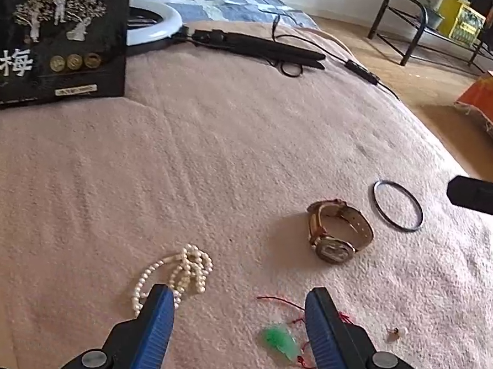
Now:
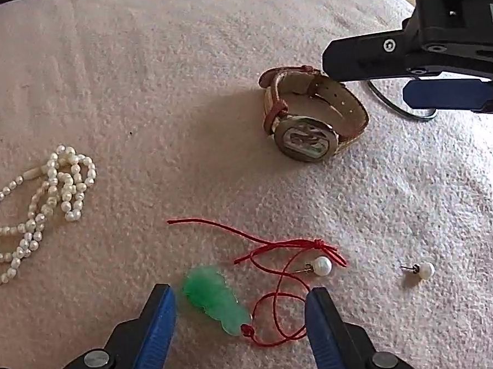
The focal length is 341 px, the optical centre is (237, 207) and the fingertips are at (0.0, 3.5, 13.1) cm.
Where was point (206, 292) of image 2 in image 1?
[278, 338]
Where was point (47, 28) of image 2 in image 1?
[152, 138]
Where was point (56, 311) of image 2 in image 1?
[191, 344]
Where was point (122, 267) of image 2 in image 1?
[232, 322]
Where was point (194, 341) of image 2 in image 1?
[271, 364]
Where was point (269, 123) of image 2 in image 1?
[313, 239]
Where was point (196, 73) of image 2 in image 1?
[266, 198]
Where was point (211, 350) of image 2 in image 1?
out of view
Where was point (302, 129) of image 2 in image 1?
[333, 245]
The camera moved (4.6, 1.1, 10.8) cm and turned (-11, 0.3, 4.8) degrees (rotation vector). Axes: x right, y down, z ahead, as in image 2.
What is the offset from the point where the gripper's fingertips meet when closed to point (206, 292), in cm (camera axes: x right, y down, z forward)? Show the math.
In image 1: (278, 338)
Lens distortion: too large to triangulate
Depth ≈ 13.1 cm
Right of the camera = (x − centre x) × depth ÷ focal length = (206 − 237) × 13.1 ÷ 341 = -1.2 cm
Down from the camera = (y − centre y) × depth ÷ focal length = (292 − 207) × 13.1 ÷ 341 = 3.3 cm
Offset = (right, down, depth) − fingertips = (-1.2, 3.3, 13.1) − (0.0, 3.5, 13.1) = (-1.2, -0.2, 0.0) cm
If I closed now, would that point be between the fingertips? yes
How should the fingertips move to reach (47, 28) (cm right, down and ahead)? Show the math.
In image 1: (152, 138)
Lens distortion: too large to triangulate
Depth ≈ 19.4 cm
Right of the camera ≈ -13.8 cm
Down from the camera ≈ -13.0 cm
Offset = (right, down, depth) − fingertips = (-13.8, -13.0, 19.4) − (0.0, 3.5, 13.1) = (-13.8, -16.5, 6.3) cm
If I closed now, would that point be between the fingertips? no
